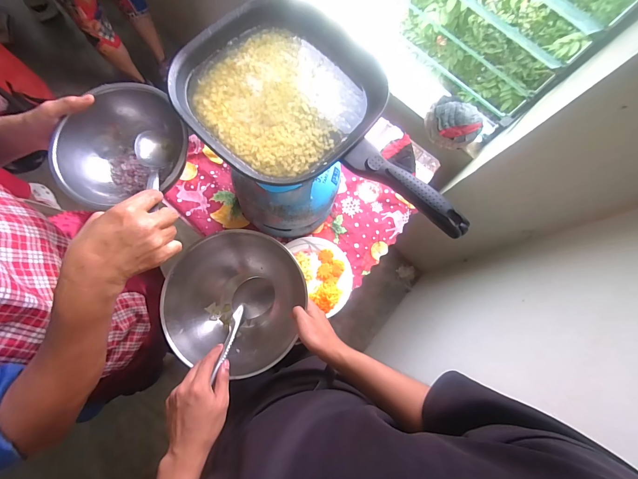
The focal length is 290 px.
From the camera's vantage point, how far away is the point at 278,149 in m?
0.438

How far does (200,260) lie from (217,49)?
1.119 feet

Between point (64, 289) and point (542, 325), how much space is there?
2.430ft

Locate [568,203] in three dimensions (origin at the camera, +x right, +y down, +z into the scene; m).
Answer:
(0.608, -0.087, 0.716)

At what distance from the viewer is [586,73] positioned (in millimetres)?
588

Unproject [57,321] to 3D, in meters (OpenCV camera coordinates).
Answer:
(-0.262, 0.082, 0.296)

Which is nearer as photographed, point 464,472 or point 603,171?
point 464,472

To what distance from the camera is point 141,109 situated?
46.1 cm

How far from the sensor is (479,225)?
0.984 m

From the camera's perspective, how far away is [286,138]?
1.453 ft

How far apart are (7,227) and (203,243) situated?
9.58 inches

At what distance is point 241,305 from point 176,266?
0.128 meters

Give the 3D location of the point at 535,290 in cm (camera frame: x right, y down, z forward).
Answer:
(49.7, 11.5, 67.4)

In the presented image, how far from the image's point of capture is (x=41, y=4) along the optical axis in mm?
1659

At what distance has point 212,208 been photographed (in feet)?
2.564

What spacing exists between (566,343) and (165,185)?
0.693 m

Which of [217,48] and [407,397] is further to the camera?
[217,48]

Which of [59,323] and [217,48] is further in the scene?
[217,48]

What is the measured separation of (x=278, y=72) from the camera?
468 millimetres

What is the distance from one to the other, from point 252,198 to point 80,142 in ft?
0.971

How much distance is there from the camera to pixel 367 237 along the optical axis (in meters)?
0.806

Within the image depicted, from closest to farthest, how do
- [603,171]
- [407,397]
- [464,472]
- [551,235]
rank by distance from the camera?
[464,472] < [407,397] < [603,171] < [551,235]

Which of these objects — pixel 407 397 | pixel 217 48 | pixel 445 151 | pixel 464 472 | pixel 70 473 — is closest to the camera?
pixel 464 472
